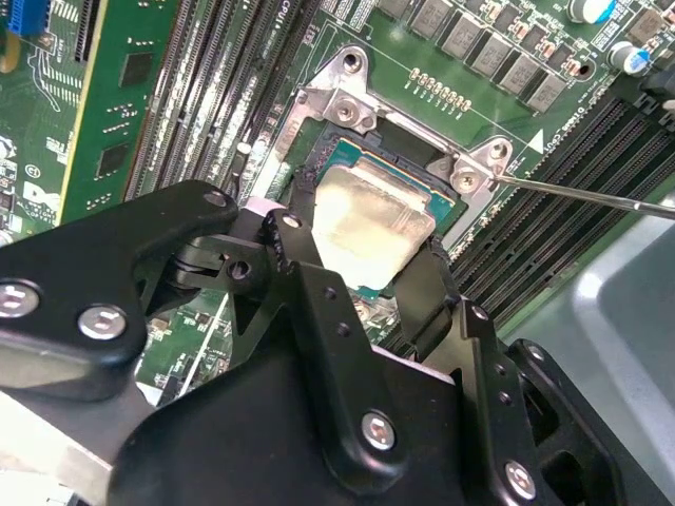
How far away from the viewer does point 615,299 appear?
15.3cm

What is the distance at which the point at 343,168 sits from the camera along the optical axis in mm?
133

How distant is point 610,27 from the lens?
0.116m

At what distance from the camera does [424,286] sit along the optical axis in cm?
13.9

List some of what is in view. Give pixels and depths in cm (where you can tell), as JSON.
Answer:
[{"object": "cpu", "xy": [369, 221], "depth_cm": 14.2}, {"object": "thin wire locking lever", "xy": [591, 194]}]

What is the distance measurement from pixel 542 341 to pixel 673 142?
0.084 m

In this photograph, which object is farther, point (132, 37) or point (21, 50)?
point (21, 50)

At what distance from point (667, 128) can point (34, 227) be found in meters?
0.227

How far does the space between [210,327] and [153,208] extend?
0.114m

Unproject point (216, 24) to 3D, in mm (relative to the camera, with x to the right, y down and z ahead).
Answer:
(-34, -65, 119)

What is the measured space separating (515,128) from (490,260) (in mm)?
52

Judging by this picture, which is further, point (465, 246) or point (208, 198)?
point (465, 246)

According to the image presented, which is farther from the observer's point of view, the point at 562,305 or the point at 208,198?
the point at 562,305

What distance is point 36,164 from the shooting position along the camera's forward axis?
148 millimetres

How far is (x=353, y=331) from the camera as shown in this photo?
0.079m

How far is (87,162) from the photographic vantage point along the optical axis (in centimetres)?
11.6

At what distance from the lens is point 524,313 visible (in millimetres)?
178

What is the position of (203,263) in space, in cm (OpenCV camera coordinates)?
(-3.1, 0.3, 10.0)
